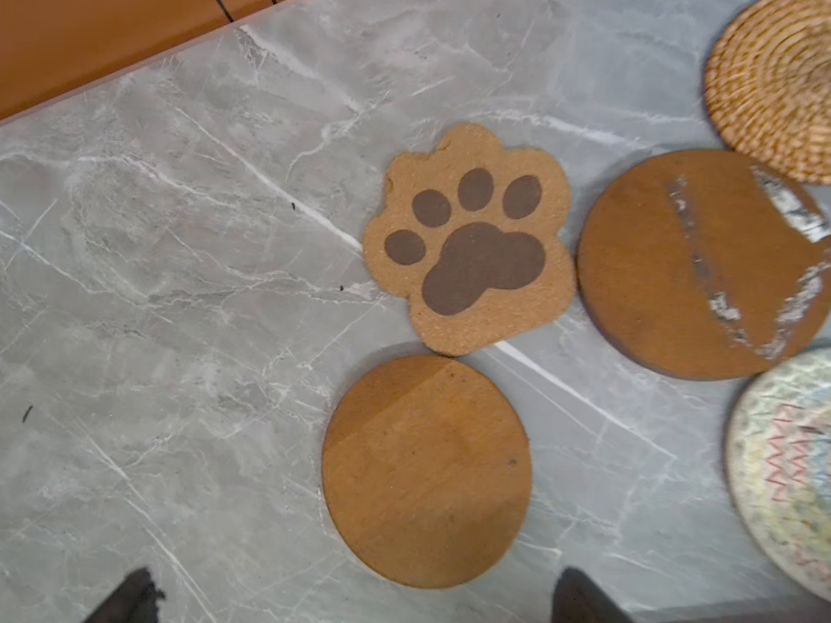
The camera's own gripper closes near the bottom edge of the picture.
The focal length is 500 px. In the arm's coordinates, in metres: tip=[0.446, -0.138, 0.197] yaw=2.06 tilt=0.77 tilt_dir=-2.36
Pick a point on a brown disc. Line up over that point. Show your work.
Brown disc: at (426, 442)
Going straight down, the gripper lands at: (442, 512)
Error right in the image ≈ -0.007 m
Error up in the image ≈ 0.032 m
Image right, in the arm's axes = (cos(yaw), sin(yaw)) = (cos(2.06), sin(2.06)) = (-0.470, 0.883)
Image up, in the arm's axes = (-sin(yaw), cos(yaw)) = (-0.883, -0.470)
Move = error right * image right + error up * image up = -0.007 * (-0.470, 0.883) + 0.032 * (-0.883, -0.470) = (-0.025, -0.021) m
Target = tip + move = (0.446, -0.138) + (-0.025, -0.021) = (0.421, -0.159) m
Length of the move = sqrt((-0.025)^2 + (-0.021)^2) = 0.033 m
Lined up before moving (within 0.02 m)? 0.033 >= 0.02, so no
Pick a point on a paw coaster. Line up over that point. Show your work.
Paw coaster: at (465, 249)
Going straight down, the gripper lands at: (442, 512)
Error right in the image ≈ 0.019 m
Error up in the image ≈ 0.130 m
Image right, in the arm's axes = (cos(yaw), sin(yaw)) = (cos(2.06), sin(2.06)) = (-0.470, 0.883)
Image up, in the arm's axes = (-sin(yaw), cos(yaw)) = (-0.883, -0.470)
Move = error right * image right + error up * image up = 0.019 * (-0.470, 0.883) + 0.130 * (-0.883, -0.470) = (-0.124, -0.044) m
Target = tip + move = (0.446, -0.138) + (-0.124, -0.044) = (0.322, -0.182) m
Length of the move = sqrt((-0.124)^2 + (-0.044)^2) = 0.132 m
Lined up before moving (within 0.02 m)? 0.132 >= 0.02, so no
